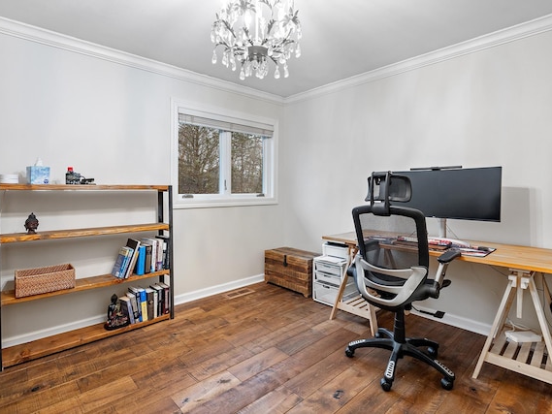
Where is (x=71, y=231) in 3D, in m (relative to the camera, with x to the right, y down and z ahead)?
(-1.56, 0.18, 2.37)

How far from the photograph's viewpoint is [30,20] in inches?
86.7

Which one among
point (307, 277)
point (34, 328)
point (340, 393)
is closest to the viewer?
point (340, 393)

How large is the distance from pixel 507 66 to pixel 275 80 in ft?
6.82

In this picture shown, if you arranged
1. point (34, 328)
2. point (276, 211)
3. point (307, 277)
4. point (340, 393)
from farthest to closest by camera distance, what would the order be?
1. point (276, 211)
2. point (307, 277)
3. point (34, 328)
4. point (340, 393)

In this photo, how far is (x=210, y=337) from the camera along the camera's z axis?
2498 millimetres

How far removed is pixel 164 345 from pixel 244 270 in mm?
1522

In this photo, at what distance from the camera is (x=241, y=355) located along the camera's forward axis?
2242 mm

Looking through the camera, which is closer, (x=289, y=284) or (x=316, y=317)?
(x=316, y=317)

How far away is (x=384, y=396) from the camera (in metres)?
1.82

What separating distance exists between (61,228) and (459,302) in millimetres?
3356

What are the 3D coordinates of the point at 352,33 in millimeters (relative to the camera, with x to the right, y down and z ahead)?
(585, -1328, 2399)

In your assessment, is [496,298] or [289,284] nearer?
[496,298]

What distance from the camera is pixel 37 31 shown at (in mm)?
2306

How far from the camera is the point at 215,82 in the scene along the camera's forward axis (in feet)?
11.0

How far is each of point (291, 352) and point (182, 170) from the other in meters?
2.07

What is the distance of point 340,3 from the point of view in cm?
202

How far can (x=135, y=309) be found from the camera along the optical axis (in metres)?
2.65

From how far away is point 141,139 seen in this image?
2.89m

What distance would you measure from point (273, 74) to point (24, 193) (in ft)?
7.98

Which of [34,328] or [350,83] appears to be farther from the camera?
[350,83]

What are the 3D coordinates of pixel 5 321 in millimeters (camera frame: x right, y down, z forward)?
(-1978, 836, 2271)

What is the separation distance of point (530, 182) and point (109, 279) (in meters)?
3.32
